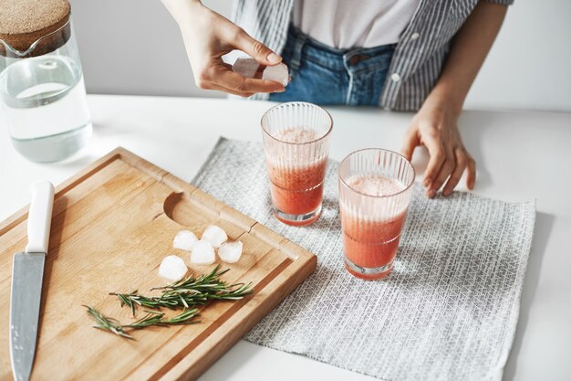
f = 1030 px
Looking through the camera, the tall ribbed glass near (373, 209) is about 40.9 inches away.
The estimated depth of pixel (133, 314) from the camera is 40.7 inches.
The estimated distance from the tall ribbed glass near (373, 209) to pixel (86, 262) is 12.1 inches.
Seen from the camera, pixel (36, 34) lies at a depth of 44.5 inches.
The estimated depth of pixel (86, 262) from the camera is 42.8 inches.
